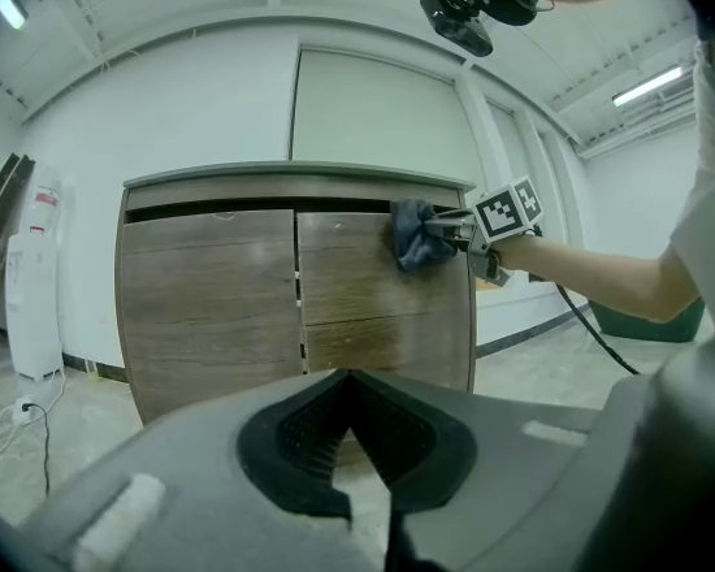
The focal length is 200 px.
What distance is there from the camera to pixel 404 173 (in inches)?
14.03

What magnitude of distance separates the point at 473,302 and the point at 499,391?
60.0cm

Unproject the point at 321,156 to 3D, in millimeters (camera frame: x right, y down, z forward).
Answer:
(-202, -765, 1008)

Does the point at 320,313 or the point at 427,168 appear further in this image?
the point at 427,168

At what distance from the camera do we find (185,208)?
0.27 m

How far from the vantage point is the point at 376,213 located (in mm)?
357

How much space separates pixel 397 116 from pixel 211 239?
1526 mm

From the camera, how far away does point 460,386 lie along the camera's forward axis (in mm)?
416

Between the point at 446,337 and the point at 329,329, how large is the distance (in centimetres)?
25.0

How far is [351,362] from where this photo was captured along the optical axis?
347 mm

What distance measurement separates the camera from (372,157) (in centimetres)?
108.3

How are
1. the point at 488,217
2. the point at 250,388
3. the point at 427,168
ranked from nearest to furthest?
the point at 488,217 < the point at 250,388 < the point at 427,168

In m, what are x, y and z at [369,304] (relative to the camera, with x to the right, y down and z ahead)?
(0.022, 0.034, 0.355)

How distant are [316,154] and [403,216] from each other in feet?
3.22

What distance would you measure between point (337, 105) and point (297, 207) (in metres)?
1.28

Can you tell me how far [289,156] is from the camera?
96.0cm

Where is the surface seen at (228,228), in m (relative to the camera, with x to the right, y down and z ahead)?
(-0.222, -0.099, 0.288)

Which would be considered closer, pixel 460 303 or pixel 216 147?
pixel 460 303

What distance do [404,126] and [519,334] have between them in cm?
165.6

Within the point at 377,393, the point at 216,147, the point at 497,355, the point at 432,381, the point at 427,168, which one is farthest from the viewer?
the point at 427,168

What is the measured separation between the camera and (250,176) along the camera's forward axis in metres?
0.29

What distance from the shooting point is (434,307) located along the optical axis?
391 mm
